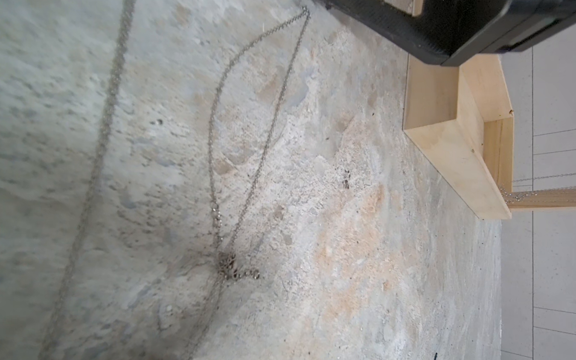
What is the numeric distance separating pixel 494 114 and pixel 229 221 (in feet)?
1.55

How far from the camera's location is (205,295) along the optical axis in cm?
10.0

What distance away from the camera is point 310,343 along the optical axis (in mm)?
140

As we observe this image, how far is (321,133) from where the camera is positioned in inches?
6.35

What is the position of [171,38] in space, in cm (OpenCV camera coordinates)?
(-4.0, -4.4, 10.1)

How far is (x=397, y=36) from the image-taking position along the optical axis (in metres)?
0.15

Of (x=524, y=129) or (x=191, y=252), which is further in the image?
(x=524, y=129)

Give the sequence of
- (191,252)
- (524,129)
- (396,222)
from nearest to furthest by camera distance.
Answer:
(191,252)
(396,222)
(524,129)

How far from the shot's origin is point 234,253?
11.1 cm

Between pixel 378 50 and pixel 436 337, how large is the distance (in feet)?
0.83

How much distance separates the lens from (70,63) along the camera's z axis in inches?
3.09

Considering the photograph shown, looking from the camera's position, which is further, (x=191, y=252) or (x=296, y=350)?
(x=296, y=350)

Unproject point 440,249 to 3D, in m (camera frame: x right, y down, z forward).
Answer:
(0.159, 0.070, 0.301)

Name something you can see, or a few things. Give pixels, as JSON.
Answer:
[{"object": "necklace", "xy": [230, 267]}]

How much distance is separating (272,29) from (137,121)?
0.255ft

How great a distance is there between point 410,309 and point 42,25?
27.0cm

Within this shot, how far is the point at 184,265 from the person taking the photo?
3.75 inches

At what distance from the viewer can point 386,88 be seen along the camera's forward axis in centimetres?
22.6
